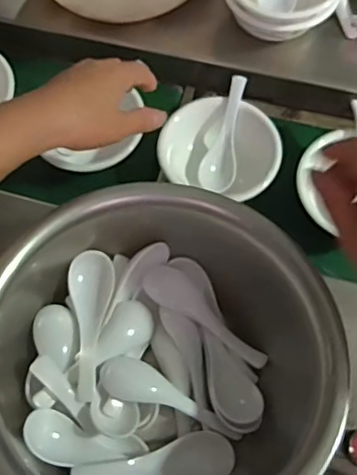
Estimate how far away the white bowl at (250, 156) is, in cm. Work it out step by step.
Endpoints: (156, 149), (282, 149)
Real size ≈ 12.4 cm
Size in the image = 282 - 156 = 126 px
Focal length ≈ 540 px
Depth = focal length · real size / size in the image = 540 · 12.4 / 126 = 53.1 cm
